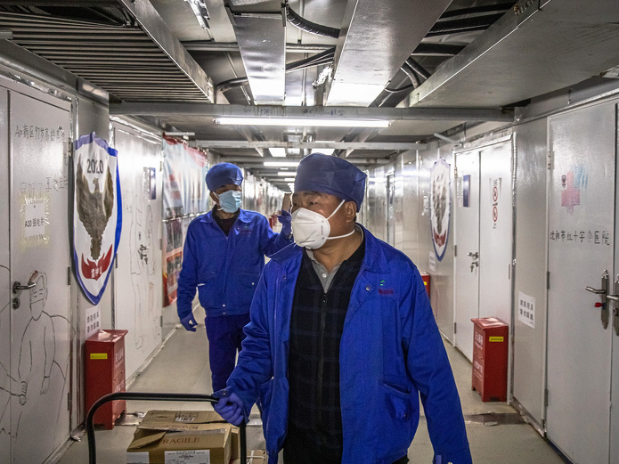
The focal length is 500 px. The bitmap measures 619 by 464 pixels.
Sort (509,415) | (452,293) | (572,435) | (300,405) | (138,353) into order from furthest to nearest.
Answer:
(452,293), (138,353), (509,415), (572,435), (300,405)

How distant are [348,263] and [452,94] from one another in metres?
2.03

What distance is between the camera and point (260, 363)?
1936 millimetres

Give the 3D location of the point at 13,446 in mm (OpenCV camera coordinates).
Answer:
(-1561, 1134, 2735)

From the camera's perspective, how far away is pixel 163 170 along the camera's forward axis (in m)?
5.61

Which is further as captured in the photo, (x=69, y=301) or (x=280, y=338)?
(x=69, y=301)

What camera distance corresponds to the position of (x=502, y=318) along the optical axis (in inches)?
170

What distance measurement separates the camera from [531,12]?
1.88 metres

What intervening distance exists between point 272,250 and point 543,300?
6.44 feet

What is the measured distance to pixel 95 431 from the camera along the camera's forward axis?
3680 millimetres

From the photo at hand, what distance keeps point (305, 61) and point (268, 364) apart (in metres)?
2.23

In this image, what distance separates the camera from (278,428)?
178 centimetres

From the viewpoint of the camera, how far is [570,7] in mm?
1771

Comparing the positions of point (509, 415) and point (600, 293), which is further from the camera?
point (509, 415)

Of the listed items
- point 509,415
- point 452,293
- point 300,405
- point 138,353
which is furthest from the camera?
point 452,293

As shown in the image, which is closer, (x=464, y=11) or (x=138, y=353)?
(x=464, y=11)

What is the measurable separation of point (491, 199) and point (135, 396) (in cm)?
380

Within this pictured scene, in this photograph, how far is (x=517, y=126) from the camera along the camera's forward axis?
13.1ft

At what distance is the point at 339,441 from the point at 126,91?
9.38 ft

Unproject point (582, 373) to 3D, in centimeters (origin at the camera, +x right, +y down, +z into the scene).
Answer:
(167, 87, 303)

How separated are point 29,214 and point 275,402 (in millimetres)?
1902

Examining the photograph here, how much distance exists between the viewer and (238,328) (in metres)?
3.44

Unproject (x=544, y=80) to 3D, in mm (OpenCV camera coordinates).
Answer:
(1382, -890, 2903)
